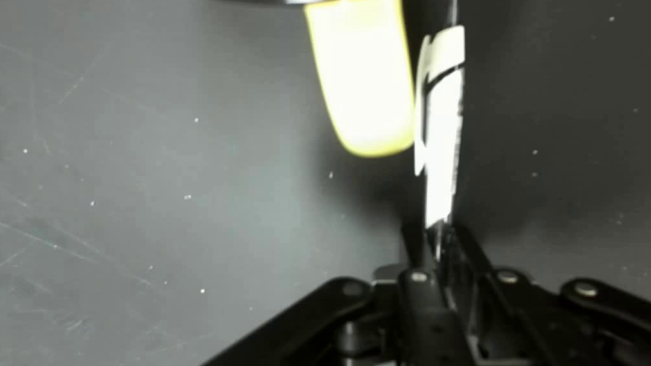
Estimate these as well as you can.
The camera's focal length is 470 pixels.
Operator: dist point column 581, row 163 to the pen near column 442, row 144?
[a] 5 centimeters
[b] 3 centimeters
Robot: [a] 5 centimeters
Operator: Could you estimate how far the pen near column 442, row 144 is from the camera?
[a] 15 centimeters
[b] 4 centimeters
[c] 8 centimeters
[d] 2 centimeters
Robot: [a] 15 centimeters
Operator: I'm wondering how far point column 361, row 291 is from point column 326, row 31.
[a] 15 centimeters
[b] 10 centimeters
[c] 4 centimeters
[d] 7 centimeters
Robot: [d] 7 centimeters
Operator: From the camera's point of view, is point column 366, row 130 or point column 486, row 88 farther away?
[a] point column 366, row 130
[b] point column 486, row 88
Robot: [b] point column 486, row 88
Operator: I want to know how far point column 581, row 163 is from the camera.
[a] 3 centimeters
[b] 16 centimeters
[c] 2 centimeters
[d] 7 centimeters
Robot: [b] 16 centimeters
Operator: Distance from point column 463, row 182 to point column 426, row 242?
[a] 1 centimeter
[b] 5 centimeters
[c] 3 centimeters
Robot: [c] 3 centimeters
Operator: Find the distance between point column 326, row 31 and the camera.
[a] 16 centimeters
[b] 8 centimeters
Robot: [b] 8 centimeters
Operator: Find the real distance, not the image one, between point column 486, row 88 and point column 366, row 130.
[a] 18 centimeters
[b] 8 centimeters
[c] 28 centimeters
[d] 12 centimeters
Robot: [b] 8 centimeters
